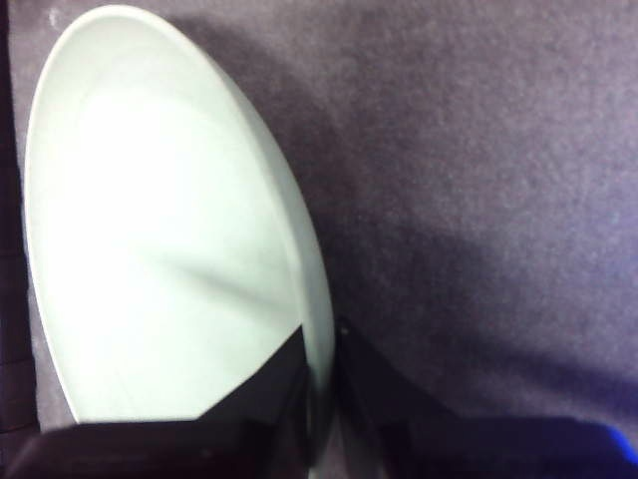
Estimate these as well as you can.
- Tell me the distance from the viewpoint to point column 565, row 253. Measure in mm.
- about 109 mm
- Tell me the distance from the viewpoint to the green plate @ column 170, row 230. Measure in mm.
- about 178 mm
- Tell me the distance from the viewpoint to point column 29, row 68. Measure in mm.
- about 254 mm
- Tell me the distance from the viewpoint to point column 347, row 336. Measure in mm.
- about 114 mm
- Tell me the distance from the viewpoint to point column 410, row 51. Measure in mm.
- about 124 mm
- Tell me the distance from the viewpoint to point column 77, row 85. Measure in mm.
- about 184 mm
